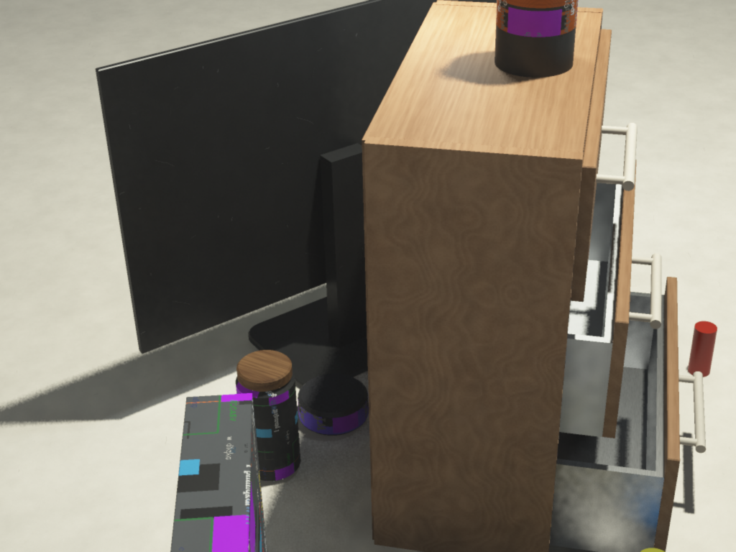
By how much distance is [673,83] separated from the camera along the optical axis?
226.2 centimetres

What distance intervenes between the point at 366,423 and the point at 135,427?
281mm

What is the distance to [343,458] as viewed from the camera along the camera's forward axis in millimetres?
1333

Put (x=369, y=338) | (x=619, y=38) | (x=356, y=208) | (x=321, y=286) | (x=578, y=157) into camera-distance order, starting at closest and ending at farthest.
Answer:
(x=578, y=157) → (x=369, y=338) → (x=356, y=208) → (x=321, y=286) → (x=619, y=38)

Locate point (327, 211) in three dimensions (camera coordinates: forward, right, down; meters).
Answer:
(1.410, -0.050, -0.079)

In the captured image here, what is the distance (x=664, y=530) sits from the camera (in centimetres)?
114.4

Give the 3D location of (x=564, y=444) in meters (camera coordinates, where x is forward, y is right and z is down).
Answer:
(1.320, 0.227, 0.194)

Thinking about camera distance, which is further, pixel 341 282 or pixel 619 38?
pixel 619 38

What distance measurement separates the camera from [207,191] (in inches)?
51.46

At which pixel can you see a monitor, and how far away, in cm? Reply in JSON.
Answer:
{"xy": [254, 178], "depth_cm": 133.9}

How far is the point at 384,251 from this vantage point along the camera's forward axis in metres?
1.020

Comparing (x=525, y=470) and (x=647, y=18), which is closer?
(x=525, y=470)

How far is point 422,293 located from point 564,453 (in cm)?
37.4

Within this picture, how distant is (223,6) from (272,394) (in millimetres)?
1682

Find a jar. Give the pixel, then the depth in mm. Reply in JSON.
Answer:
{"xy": [272, 411], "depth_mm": 1243}

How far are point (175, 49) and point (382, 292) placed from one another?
1.220ft

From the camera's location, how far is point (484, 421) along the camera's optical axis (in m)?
1.096

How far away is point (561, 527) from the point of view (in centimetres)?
117.4

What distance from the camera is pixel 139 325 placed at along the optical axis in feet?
4.372
